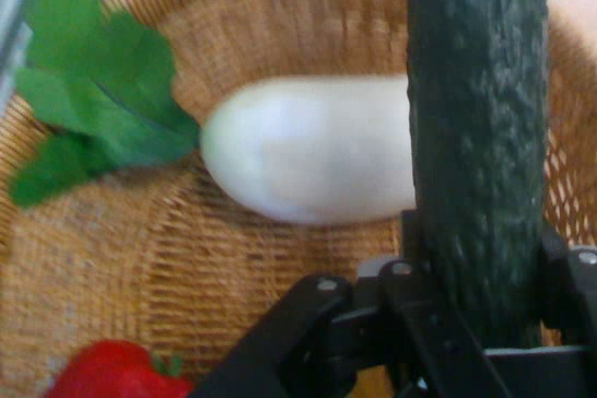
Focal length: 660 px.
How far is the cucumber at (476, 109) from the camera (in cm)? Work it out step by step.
Real span ≈ 2.8 cm
Opposite edges: (410, 109), (547, 110)
Span in the image = √((547 − 410)² + (110 − 109)²) = 137 px
Distance from the camera = focal length × real span ÷ span in the image = 660 × 2.8 ÷ 137 = 13.5 cm
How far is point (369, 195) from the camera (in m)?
0.266
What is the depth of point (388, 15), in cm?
30.7
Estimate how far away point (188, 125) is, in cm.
29.3
